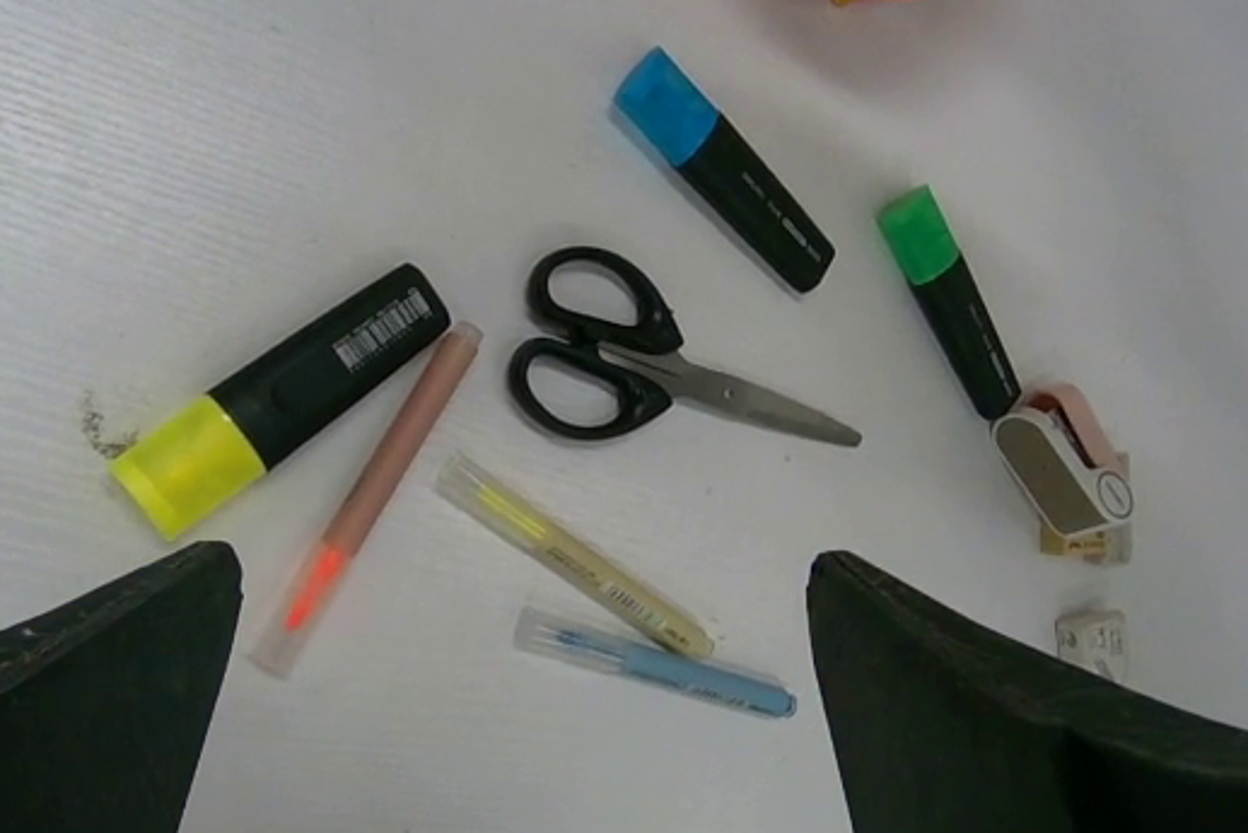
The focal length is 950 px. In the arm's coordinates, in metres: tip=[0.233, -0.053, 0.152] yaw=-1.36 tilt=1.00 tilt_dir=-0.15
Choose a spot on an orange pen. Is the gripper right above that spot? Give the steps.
Orange pen: at (281, 645)
Going straight down, the gripper lands at: (295, 524)
Offset right in the picture ≈ -0.004 m
Offset up in the picture ≈ -0.036 m
Picture right, in the arm's axes = (cos(yaw), sin(yaw)) = (cos(-1.36), sin(-1.36)) = (0.209, -0.978)
Picture up, in the arm's axes = (-sin(yaw), cos(yaw)) = (0.978, 0.209)
Move = offset right × picture right + offset up × picture up = -0.004 × (0.209, -0.978) + (-0.036) × (0.978, 0.209) = (-0.036, -0.004) m
Target = tip + move = (0.233, -0.053) + (-0.036, -0.004) = (0.197, -0.057) m
Distance to move = √((-0.036)² + (-0.004)²) = 0.036 m
Lined up (within 0.02 m)? 0.036 ≥ 0.02, so no
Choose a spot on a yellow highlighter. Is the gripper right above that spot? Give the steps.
Yellow highlighter: at (517, 520)
Going straight down, the gripper lands at: (295, 524)
Offset right in the picture ≈ 0.069 m
Offset up in the picture ≈ 0.001 m
Picture right, in the arm's axes = (cos(yaw), sin(yaw)) = (cos(-1.36), sin(-1.36)) = (0.209, -0.978)
Picture up, in the arm's axes = (-sin(yaw), cos(yaw)) = (0.978, 0.209)
Move = offset right × picture right + offset up × picture up = 0.069 × (0.209, -0.978) + 0.001 × (0.978, 0.209) = (0.015, -0.067) m
Target = tip + move = (0.233, -0.053) + (0.015, -0.067) = (0.248, -0.120) m
Distance to move = √(0.015² + (-0.067)²) = 0.069 m
Lined up (within 0.02 m)? 0.069 ≥ 0.02, so no
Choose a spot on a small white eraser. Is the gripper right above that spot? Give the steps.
Small white eraser: at (1089, 636)
Going straight down, the gripper lands at: (295, 524)
Offset right in the picture ≈ 0.356 m
Offset up in the picture ≈ -0.057 m
Picture right, in the arm's axes = (cos(yaw), sin(yaw)) = (cos(-1.36), sin(-1.36)) = (0.209, -0.978)
Picture up, in the arm's axes = (-sin(yaw), cos(yaw)) = (0.978, 0.209)
Move = offset right × picture right + offset up × picture up = 0.356 × (0.209, -0.978) + (-0.057) × (0.978, 0.209) = (0.019, -0.360) m
Target = tip + move = (0.233, -0.053) + (0.019, -0.360) = (0.252, -0.413) m
Distance to move = √(0.019² + (-0.360)²) = 0.361 m
Lined up (within 0.02 m)? 0.361 ≥ 0.02, so no
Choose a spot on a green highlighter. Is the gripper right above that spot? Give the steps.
Green highlighter: at (913, 225)
Going straight down, the gripper lands at: (295, 524)
Offset right in the picture ≈ 0.238 m
Offset up in the picture ≈ 0.116 m
Picture right, in the arm's axes = (cos(yaw), sin(yaw)) = (cos(-1.36), sin(-1.36)) = (0.209, -0.978)
Picture up, in the arm's axes = (-sin(yaw), cos(yaw)) = (0.978, 0.209)
Move = offset right × picture right + offset up × picture up = 0.238 × (0.209, -0.978) + 0.116 × (0.978, 0.209) = (0.163, -0.209) m
Target = tip + move = (0.233, -0.053) + (0.163, -0.209) = (0.396, -0.262) m
Distance to move = √(0.163² + (-0.209)²) = 0.265 m
Lined up (within 0.02 m)? 0.265 ≥ 0.02, so no
